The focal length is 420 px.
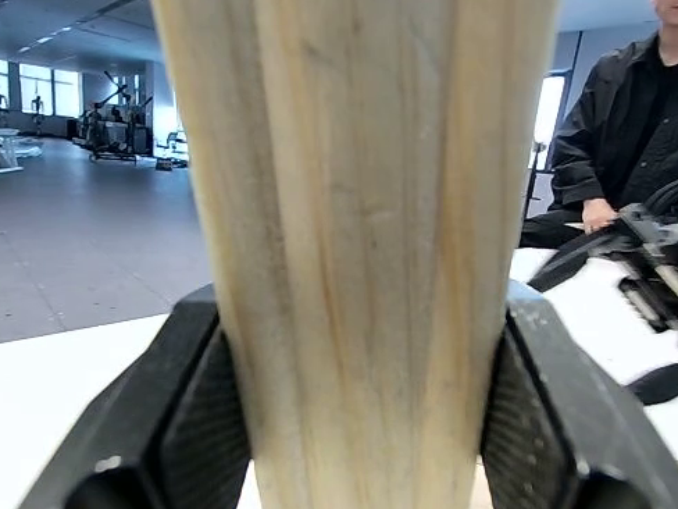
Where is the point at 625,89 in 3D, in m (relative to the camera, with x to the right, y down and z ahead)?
(0.784, -0.450, 1.091)

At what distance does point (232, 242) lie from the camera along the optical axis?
6.3 centimetres

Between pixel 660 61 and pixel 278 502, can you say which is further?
pixel 660 61

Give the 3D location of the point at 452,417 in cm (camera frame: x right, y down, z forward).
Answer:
(2.0, 2.9, 7.3)

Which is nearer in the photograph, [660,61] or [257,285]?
[257,285]

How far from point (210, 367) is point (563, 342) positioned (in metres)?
0.051

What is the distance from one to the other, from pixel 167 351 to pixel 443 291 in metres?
0.040

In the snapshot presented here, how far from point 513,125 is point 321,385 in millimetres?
50

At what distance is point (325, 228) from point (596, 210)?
1.193 metres

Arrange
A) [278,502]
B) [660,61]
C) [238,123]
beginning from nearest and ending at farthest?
1. [238,123]
2. [278,502]
3. [660,61]

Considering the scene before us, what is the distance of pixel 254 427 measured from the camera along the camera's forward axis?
3.00 inches

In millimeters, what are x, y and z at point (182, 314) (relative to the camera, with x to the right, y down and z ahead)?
(-24, 9, 67)

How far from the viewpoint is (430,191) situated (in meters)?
0.058

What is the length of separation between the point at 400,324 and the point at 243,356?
0.026 metres

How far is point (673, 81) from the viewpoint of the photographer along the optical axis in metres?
1.040

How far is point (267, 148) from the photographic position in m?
0.059

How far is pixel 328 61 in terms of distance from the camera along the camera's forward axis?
56 millimetres

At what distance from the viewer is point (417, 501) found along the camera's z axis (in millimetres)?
78

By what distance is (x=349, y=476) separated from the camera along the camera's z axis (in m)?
0.077

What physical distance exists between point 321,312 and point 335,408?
18 mm

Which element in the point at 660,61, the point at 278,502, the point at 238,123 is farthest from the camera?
the point at 660,61

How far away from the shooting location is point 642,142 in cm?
109.2
